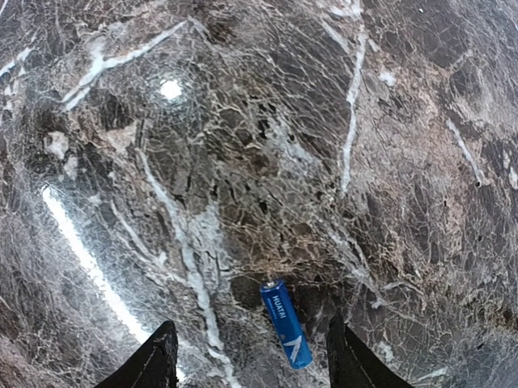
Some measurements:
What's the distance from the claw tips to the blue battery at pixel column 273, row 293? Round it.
My estimate: 0.02 metres.
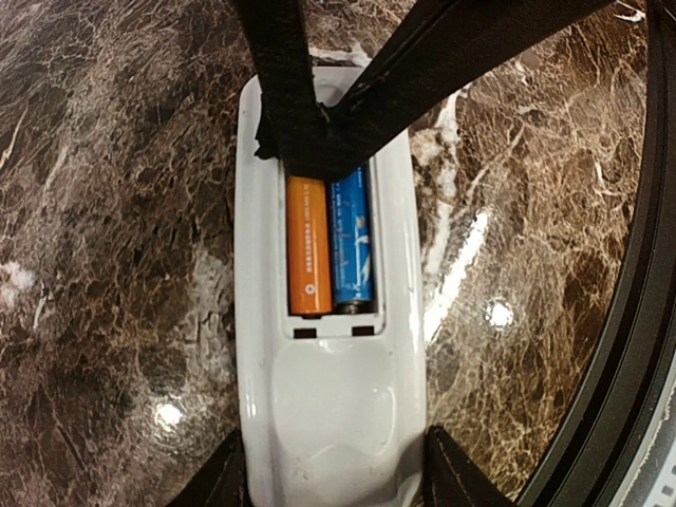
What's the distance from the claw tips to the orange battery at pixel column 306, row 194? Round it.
My estimate: 0.07 metres.
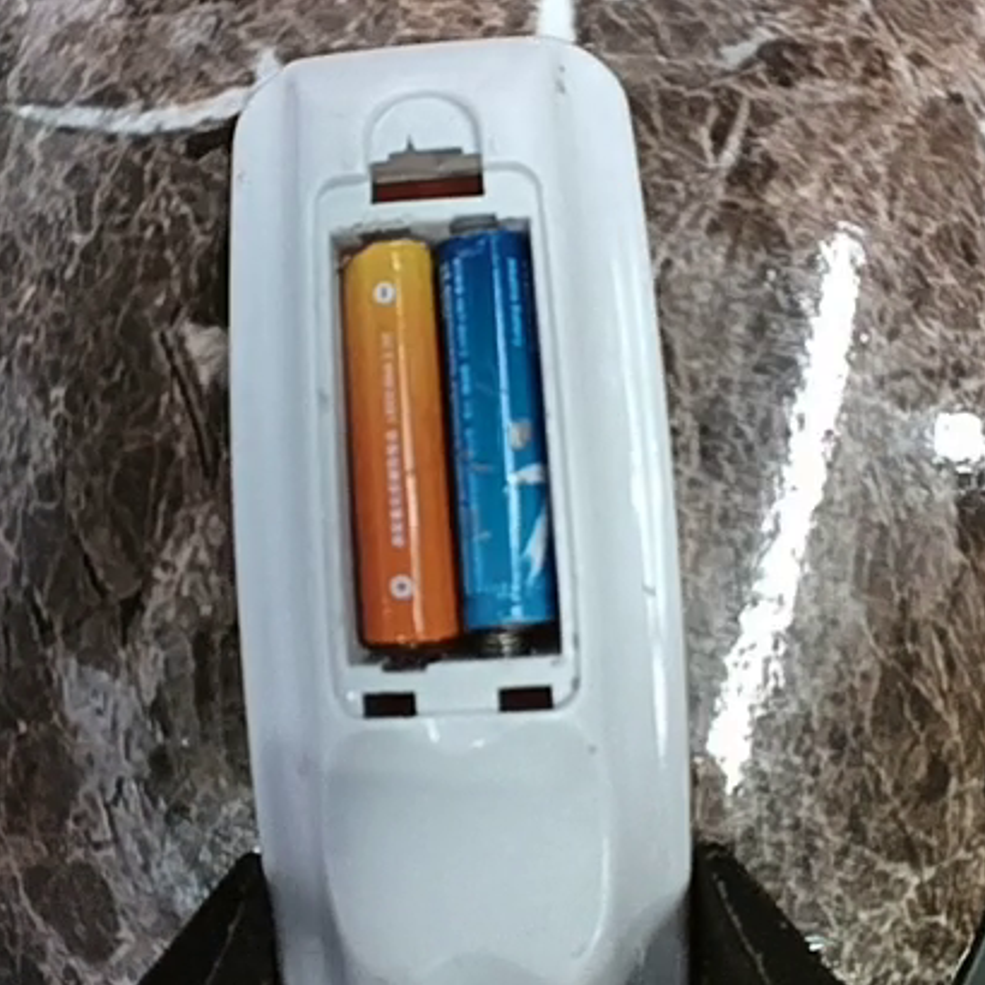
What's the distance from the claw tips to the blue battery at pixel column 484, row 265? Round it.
My estimate: 0.07 metres.
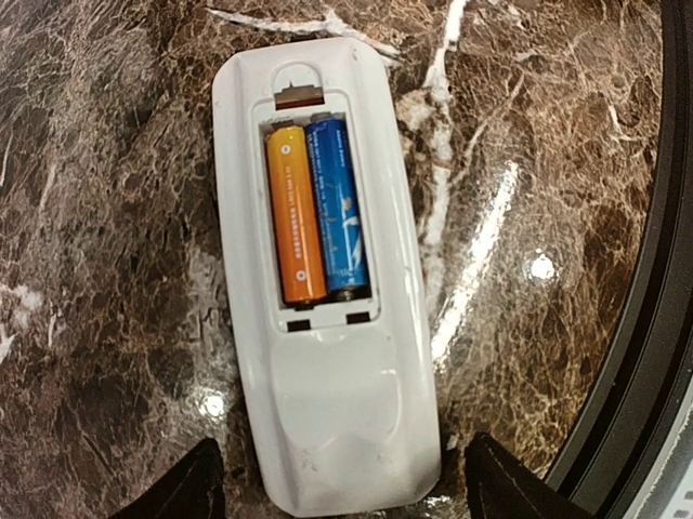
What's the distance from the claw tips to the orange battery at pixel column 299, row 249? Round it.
My estimate: 0.06 metres.
